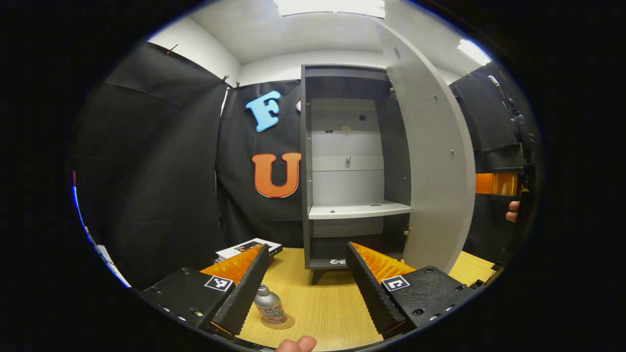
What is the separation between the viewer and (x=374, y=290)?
0.066m

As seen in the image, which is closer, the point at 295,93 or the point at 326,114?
the point at 326,114

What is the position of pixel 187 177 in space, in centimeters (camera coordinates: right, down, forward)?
(-69.9, 0.1, 67.9)

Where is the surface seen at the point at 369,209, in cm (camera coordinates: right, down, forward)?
(18.9, 11.8, 47.5)

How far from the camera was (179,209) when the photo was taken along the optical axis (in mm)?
609

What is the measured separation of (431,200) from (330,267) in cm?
38.3

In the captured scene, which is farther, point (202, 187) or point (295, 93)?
point (295, 93)

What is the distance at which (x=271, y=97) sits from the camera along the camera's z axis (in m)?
0.989

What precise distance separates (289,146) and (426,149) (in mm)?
744

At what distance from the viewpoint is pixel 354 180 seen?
71.3 centimetres

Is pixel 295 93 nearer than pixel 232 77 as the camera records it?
Yes

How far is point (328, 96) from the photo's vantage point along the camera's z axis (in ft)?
2.269

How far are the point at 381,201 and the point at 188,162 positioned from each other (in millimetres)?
1051

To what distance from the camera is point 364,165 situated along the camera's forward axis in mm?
708

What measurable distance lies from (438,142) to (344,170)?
0.461m

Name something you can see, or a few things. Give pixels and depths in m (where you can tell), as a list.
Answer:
- round coaster [288, 322]
- bare white shelf [359, 210]: 0.475 m
- wooden bench [323, 303]
- grey cabinet [353, 166]: 0.711 m

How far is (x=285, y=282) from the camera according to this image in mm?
485

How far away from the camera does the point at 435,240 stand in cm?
28.0
